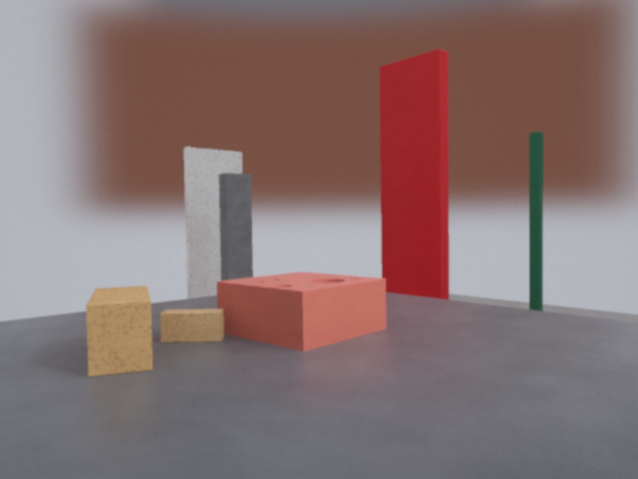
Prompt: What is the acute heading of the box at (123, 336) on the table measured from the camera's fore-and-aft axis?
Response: 20 degrees

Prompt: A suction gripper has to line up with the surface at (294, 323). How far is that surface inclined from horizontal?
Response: 90 degrees

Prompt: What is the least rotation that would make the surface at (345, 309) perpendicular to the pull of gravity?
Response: 90 degrees

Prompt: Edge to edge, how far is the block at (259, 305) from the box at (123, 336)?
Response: 73 mm

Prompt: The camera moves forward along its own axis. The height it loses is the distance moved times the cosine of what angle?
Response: 88 degrees

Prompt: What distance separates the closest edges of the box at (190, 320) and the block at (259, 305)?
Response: 11 mm

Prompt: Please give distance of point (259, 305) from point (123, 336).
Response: 139 mm

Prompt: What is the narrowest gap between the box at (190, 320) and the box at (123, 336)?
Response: 11 mm

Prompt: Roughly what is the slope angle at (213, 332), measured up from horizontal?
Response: 90 degrees

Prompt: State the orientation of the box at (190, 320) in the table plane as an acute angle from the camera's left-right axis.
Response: 0 degrees

